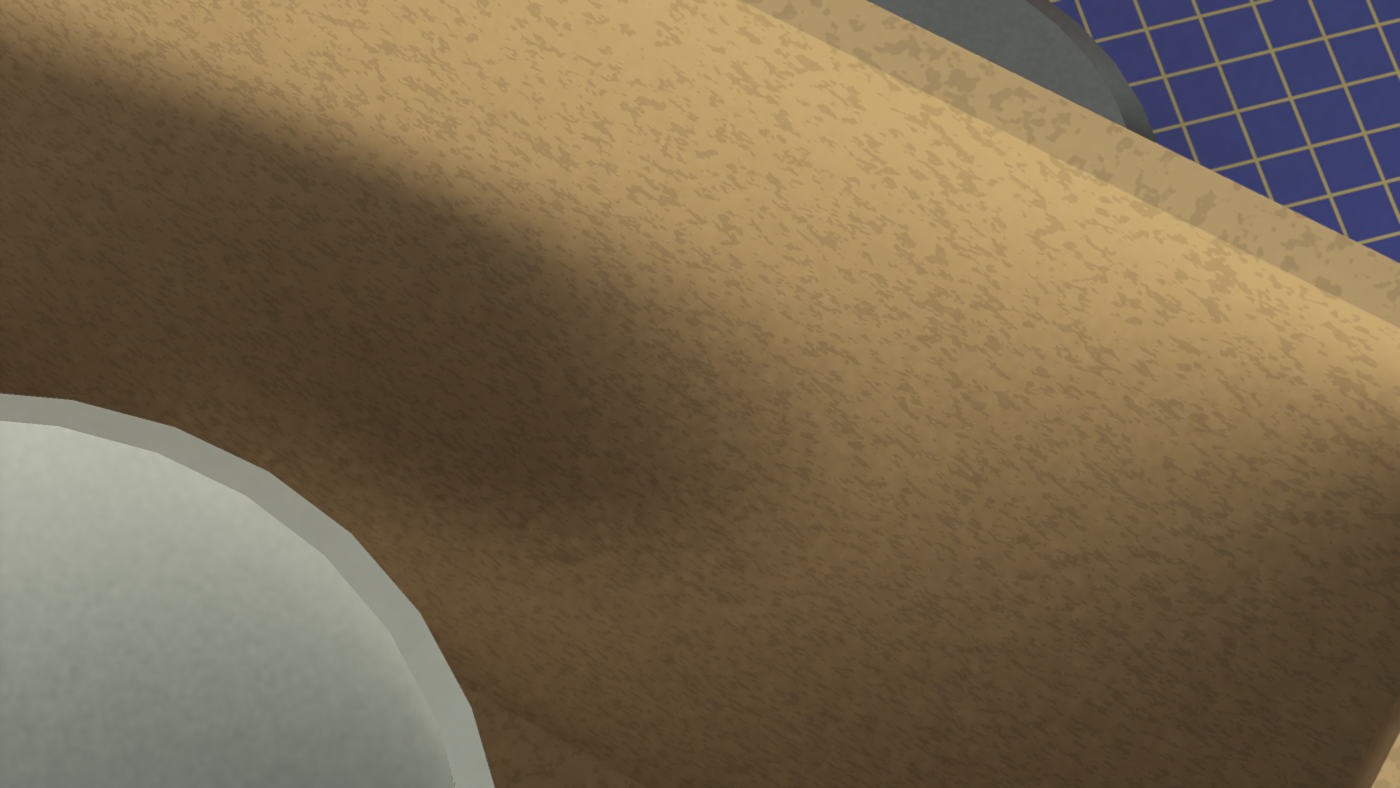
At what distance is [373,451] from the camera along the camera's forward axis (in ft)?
1.311

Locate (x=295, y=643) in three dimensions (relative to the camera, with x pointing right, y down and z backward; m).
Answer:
(-0.037, 0.023, -0.300)

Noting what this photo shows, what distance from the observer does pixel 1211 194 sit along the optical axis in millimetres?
252

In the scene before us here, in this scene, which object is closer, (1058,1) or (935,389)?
(935,389)

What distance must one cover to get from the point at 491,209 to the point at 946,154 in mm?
70

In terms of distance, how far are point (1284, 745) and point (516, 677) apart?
0.483ft

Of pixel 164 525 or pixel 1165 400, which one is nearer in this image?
pixel 1165 400

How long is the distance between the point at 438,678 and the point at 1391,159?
0.270 m

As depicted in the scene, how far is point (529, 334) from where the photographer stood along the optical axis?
0.341 meters

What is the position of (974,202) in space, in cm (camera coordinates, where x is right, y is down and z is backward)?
(2.2, -1.5, -26.6)

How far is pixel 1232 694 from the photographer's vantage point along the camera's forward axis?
32.2 cm

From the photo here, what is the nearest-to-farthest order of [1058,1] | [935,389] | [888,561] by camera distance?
[935,389] → [888,561] → [1058,1]

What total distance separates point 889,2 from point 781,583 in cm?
7.2

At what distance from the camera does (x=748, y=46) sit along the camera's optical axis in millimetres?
265

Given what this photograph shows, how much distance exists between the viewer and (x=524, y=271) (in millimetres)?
328

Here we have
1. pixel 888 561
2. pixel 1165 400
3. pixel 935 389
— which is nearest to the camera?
pixel 1165 400

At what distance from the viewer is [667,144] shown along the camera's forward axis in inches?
11.30

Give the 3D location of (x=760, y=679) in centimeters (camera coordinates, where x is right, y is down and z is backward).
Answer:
(0.7, 3.4, -39.4)

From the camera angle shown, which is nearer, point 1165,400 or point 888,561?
point 1165,400

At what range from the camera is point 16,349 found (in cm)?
44.4

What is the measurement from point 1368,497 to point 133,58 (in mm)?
136

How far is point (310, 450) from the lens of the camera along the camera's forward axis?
0.412 metres

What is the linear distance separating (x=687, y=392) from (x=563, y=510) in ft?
0.174
